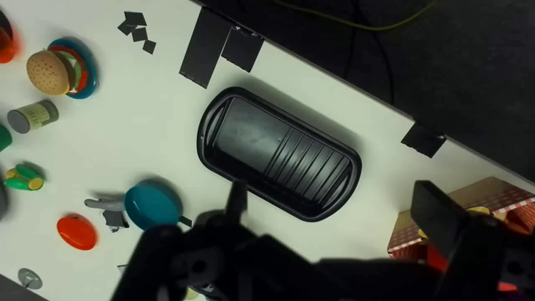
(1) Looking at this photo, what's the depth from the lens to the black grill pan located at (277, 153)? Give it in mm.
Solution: 495mm
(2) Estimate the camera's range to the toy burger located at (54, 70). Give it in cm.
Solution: 46.0cm
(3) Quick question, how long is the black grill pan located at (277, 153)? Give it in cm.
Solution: 25.8cm
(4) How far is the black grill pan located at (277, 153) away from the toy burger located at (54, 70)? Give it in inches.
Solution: 14.1in
